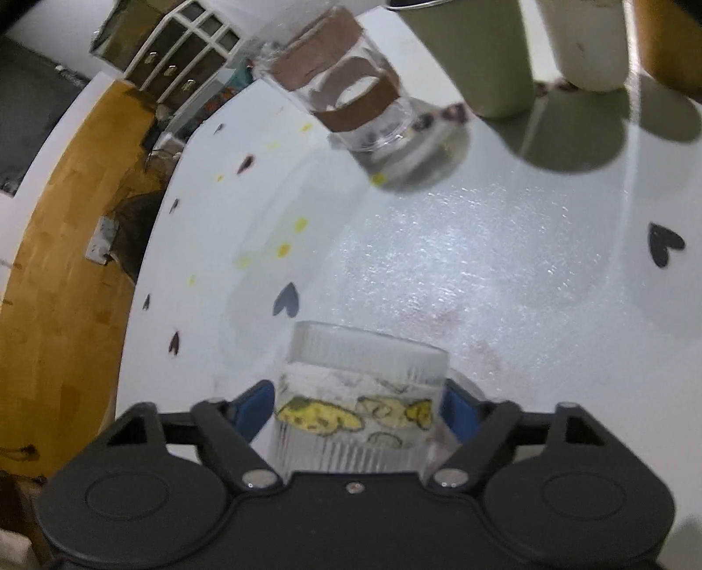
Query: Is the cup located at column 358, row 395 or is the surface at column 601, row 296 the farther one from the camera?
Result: surface at column 601, row 296
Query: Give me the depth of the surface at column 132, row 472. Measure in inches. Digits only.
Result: 1.9
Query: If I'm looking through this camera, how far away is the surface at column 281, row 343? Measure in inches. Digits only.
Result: 9.0
